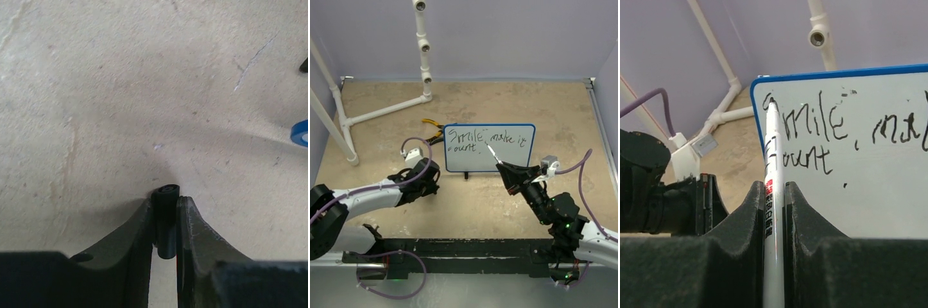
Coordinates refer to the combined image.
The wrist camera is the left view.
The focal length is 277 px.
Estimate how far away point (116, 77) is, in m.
0.130
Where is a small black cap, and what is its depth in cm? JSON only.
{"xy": [165, 218], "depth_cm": 14.0}
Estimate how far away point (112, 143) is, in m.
0.137
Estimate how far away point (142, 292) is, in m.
0.089
